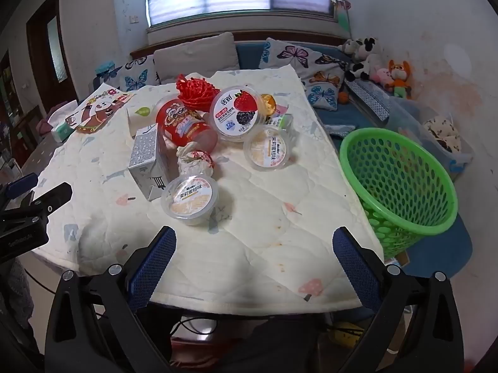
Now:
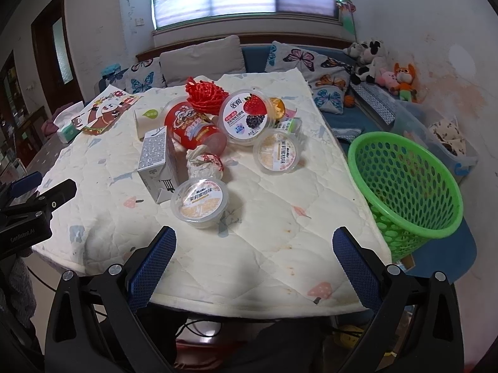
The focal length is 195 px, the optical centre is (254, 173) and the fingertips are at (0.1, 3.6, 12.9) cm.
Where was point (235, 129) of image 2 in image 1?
[225, 126]
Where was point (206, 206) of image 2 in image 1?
[196, 202]
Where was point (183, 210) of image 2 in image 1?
[173, 206]
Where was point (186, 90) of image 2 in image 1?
[176, 87]
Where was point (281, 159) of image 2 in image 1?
[271, 155]
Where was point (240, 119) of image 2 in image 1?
[230, 116]
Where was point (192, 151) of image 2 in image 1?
[182, 148]
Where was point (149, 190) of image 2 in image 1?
[141, 187]
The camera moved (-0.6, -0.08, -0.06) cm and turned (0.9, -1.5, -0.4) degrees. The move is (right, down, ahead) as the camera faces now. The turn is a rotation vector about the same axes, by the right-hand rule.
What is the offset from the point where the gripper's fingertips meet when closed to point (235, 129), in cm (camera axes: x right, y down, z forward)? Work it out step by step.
In image 1: (225, 126)
Lens distortion: small
Without the rotation = (225, 126) rotated by (-0.9, 1.5, 0.4) degrees = (231, 129)
Shift in x = 231 − 235 = -4 px, too small to triangulate
Depth by eye ≈ 30.0 cm
Right of the camera ≈ -3.0 cm
Down from the camera ≈ -6.9 cm
Offset = (right, down, depth) − fingertips = (-3.0, -6.9, 30.0) − (0.1, 3.6, 12.9) = (-3.1, -10.5, 17.1) cm
Between the fingers? no
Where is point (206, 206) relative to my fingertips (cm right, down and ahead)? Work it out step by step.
In image 1: (196, 202)
Lens distortion: small
Without the rotation = (196, 202) rotated by (-0.9, 1.5, 0.4) degrees = (201, 205)
Shift in x = 201 − 206 = -5 px, too small to triangulate
Depth by eye ≈ 20.7 cm
Right of the camera = (x − centre x) × depth / focal length = (206 − 254) × 20.7 / 195 = -5.1 cm
Down from the camera = (y − centre y) × depth / focal length = (206 − 173) × 20.7 / 195 = 3.5 cm
Offset = (right, down, depth) − fingertips = (-5.1, 3.5, 20.7) − (0.1, 3.6, 12.9) = (-5.2, -0.1, 7.8) cm
Between the fingers? no
